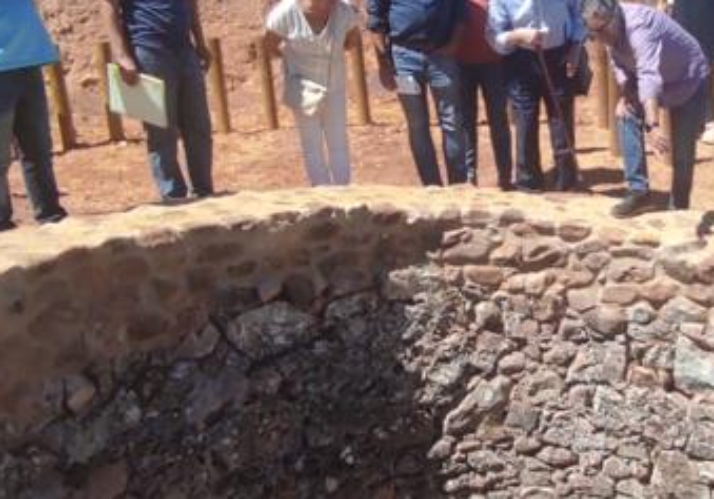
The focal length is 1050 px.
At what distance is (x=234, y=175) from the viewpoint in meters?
7.94

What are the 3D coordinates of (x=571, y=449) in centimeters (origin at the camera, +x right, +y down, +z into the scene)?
(101, 94, 487)

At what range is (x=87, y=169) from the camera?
8.36m

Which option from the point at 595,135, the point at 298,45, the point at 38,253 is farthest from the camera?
the point at 595,135

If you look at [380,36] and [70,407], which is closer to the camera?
[70,407]

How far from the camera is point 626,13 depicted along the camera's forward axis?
461 cm

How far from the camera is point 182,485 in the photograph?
15.5 feet

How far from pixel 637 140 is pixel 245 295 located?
194 centimetres

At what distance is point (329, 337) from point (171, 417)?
31.0 inches

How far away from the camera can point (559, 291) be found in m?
4.61

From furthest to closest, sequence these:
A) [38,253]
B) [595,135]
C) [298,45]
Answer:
[595,135] > [298,45] > [38,253]

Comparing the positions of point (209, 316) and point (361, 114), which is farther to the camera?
point (361, 114)

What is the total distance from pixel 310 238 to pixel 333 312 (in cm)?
38

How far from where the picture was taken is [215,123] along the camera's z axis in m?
9.37

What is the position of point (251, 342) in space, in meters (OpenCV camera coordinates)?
(-0.47, 0.41, 4.80)

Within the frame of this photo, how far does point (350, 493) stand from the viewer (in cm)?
518

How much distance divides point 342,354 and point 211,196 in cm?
98

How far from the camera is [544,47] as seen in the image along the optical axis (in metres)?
5.02

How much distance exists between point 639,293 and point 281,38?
7.21 feet

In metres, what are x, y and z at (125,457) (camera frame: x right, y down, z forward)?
(-0.95, 0.86, 4.50)

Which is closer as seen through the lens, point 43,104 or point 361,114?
point 43,104

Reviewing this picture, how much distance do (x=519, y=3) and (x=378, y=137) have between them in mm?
3696

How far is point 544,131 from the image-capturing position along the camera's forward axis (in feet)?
27.1
